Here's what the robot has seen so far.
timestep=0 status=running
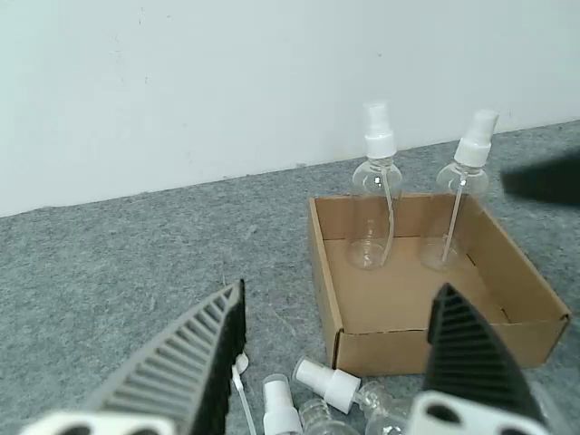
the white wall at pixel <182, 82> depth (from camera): 43.5 centimeters.
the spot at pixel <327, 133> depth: 52.7 centimeters.
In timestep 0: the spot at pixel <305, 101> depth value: 49.4 centimeters.
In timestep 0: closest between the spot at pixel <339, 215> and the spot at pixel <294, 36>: The spot at pixel <339, 215>.
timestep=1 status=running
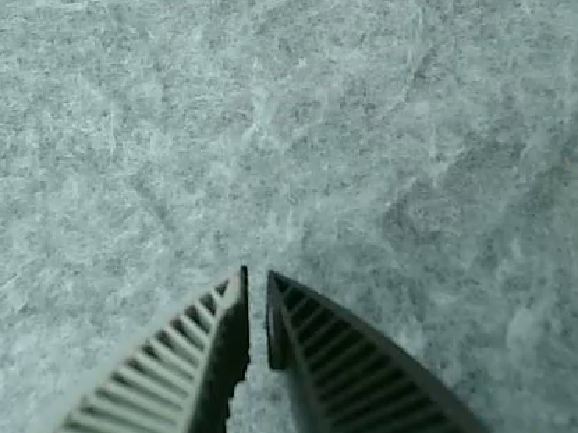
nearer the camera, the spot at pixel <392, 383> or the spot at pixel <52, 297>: The spot at pixel <392, 383>.
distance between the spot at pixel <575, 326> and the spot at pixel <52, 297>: 13.6 centimeters.
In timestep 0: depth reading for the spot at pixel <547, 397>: 27.4 centimeters.
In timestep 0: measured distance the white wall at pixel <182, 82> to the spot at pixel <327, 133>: 19.0 centimeters.
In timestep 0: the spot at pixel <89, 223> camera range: 43.5 centimeters.
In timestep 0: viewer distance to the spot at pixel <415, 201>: 38.6 centimeters.
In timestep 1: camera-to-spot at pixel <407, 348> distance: 15.4 centimeters.
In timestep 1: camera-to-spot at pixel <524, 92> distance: 17.2 centimeters.
